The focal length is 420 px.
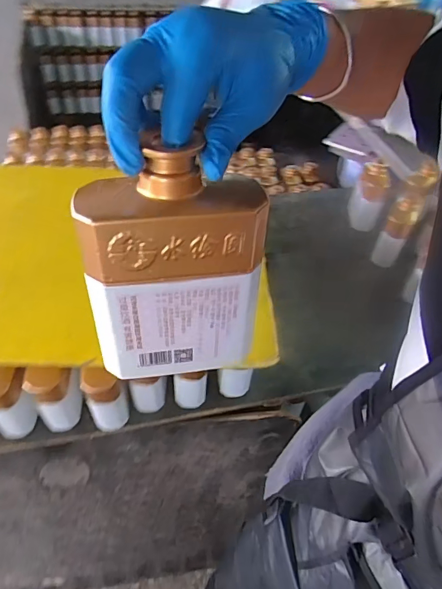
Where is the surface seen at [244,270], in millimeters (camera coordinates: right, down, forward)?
(15, -15, 261)

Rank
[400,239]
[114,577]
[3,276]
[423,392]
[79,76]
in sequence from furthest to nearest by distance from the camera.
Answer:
1. [79,76]
2. [114,577]
3. [400,239]
4. [3,276]
5. [423,392]

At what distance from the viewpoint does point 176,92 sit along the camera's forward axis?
21.1 cm

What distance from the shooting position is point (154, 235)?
0.232m

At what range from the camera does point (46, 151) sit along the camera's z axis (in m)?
1.659

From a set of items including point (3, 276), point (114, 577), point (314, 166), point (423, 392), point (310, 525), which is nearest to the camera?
point (423, 392)

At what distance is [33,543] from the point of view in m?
0.906

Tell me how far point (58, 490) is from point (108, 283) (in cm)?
71.9

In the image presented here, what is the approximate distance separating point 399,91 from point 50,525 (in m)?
0.974

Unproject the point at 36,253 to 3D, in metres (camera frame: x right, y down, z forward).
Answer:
(-0.326, -0.073, 0.739)

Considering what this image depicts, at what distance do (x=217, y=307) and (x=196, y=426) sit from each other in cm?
54.8

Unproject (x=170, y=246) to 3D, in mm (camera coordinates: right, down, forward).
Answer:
(-29, -27, 238)

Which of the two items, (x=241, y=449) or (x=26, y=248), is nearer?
(x=26, y=248)

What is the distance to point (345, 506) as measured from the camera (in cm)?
36.4

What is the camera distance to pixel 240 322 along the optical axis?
0.289 m

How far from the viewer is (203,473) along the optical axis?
857 mm

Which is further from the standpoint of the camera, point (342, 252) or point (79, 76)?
point (79, 76)

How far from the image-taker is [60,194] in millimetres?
829

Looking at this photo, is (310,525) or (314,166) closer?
(310,525)

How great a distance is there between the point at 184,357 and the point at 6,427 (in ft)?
1.668

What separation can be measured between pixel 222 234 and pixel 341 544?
1.031 ft

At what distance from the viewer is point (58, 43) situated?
2231 millimetres

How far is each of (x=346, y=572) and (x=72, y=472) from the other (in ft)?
1.877
